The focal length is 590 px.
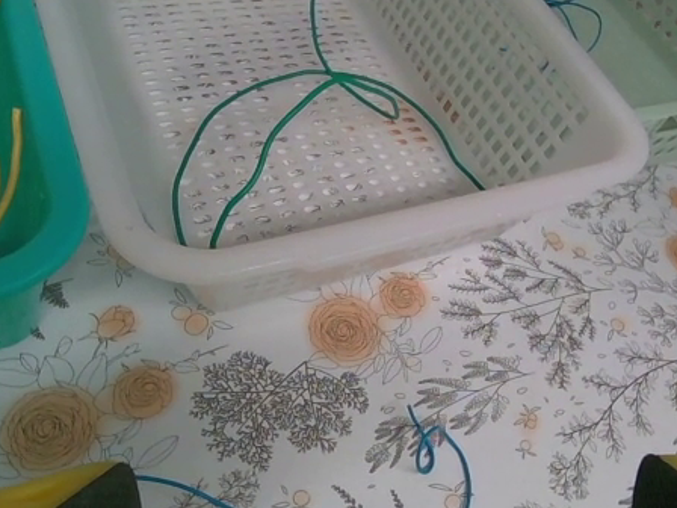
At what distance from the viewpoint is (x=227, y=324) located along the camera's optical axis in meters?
0.311

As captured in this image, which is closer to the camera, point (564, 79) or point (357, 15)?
point (564, 79)

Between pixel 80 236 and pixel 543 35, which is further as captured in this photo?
pixel 543 35

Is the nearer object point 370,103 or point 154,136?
point 154,136

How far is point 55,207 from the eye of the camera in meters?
0.208

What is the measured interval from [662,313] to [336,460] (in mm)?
235

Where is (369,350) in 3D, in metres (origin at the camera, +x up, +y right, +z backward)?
(-0.052, 0.017, -0.315)

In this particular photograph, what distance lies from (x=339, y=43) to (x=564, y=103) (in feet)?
0.636

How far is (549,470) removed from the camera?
294 millimetres

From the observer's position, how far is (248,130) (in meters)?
0.382

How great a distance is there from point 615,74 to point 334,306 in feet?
1.156

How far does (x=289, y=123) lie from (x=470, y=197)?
181mm

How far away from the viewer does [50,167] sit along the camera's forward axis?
217 mm

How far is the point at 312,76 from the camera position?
0.423 m

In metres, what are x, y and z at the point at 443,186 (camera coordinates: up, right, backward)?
(0.044, 0.069, -0.386)

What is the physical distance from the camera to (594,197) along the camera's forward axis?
41.4 cm

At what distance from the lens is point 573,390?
1.058ft

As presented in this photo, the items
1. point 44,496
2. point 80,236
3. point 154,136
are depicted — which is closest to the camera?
point 44,496

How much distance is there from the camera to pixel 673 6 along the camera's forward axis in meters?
0.506

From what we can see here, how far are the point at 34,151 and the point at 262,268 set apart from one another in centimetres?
9.9

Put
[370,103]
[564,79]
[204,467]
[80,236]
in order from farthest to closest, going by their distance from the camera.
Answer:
[370,103] → [564,79] → [204,467] → [80,236]

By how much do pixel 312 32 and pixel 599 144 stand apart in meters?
0.240

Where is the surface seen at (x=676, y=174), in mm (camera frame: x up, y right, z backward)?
(62, 265, -446)
